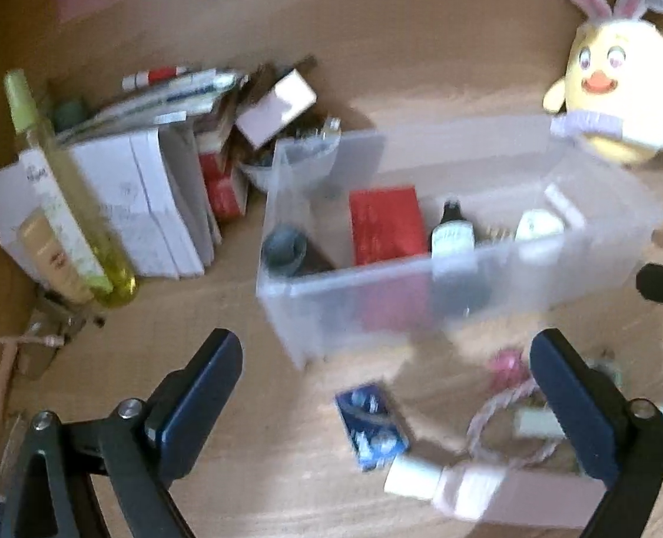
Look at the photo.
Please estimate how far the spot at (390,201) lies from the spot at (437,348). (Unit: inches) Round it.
5in
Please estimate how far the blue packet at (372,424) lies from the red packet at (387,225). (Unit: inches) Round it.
6in
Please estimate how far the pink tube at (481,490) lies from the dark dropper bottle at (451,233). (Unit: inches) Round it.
6in
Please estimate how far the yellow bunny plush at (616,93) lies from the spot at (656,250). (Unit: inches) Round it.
7in
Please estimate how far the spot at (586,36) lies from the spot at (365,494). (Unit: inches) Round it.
18in
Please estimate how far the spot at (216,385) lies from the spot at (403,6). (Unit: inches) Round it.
15in
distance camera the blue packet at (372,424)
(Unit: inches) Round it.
7in
